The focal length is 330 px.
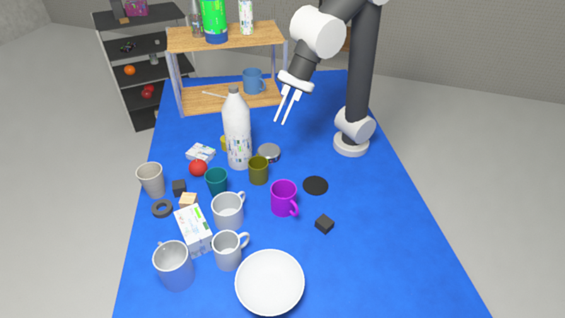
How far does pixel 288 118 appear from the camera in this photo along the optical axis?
138.1 cm

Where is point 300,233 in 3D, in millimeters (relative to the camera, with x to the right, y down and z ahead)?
(53, 220, 968)

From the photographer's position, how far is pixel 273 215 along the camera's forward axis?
1.013 metres

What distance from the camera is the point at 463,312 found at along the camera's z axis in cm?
80.8

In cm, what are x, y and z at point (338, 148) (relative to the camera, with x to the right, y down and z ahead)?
(21.0, -3.9, 121.3)

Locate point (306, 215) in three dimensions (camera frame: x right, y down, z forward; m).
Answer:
(0.074, 0.176, 1.016)

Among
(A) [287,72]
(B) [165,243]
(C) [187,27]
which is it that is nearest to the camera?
(B) [165,243]

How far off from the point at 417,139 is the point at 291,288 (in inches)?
72.64

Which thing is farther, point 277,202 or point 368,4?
point 277,202

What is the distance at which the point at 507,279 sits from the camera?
1.576 m

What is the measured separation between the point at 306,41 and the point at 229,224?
1.794ft

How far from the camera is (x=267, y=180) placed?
1114 mm

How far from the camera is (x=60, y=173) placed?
2.035 meters

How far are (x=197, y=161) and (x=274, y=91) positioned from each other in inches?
23.19

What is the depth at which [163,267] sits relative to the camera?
842mm

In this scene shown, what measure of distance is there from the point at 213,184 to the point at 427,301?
66.4 cm

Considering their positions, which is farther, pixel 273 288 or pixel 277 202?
pixel 277 202

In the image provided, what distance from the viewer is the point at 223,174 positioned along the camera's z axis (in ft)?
3.422

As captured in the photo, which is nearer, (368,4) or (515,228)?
(368,4)

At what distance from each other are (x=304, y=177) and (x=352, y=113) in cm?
27.5

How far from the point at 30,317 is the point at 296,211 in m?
1.332

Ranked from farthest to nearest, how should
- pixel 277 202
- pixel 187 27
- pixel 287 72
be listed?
pixel 187 27 → pixel 277 202 → pixel 287 72

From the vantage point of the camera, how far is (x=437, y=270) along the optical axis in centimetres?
88.8
